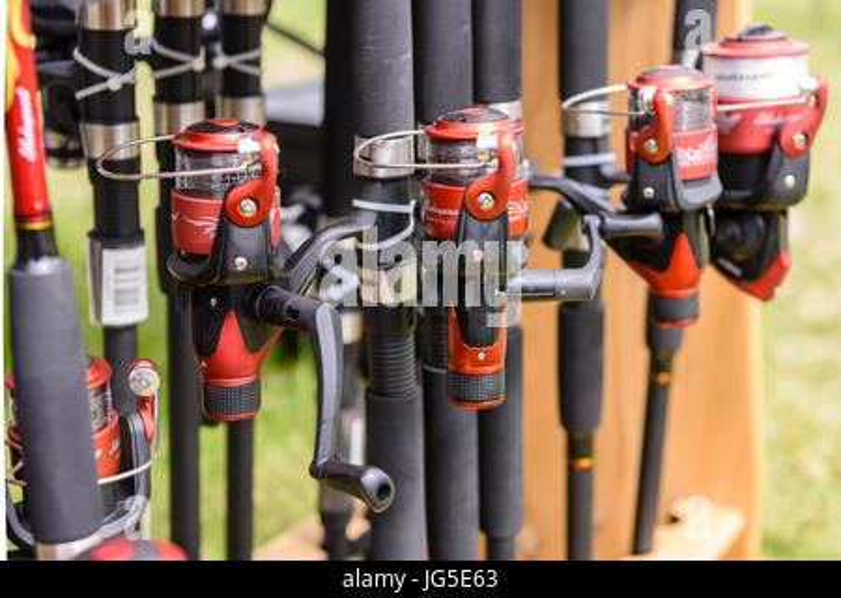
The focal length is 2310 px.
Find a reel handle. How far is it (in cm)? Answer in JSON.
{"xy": [327, 391], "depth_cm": 92.0}
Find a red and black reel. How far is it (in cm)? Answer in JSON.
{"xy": [475, 232], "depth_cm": 94.5}
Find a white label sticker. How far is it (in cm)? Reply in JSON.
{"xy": [124, 286], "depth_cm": 110.7}
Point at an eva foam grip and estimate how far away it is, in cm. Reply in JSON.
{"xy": [55, 404], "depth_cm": 83.6}
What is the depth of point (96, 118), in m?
1.062
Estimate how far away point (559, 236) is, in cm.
112.2
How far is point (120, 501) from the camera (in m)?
0.929
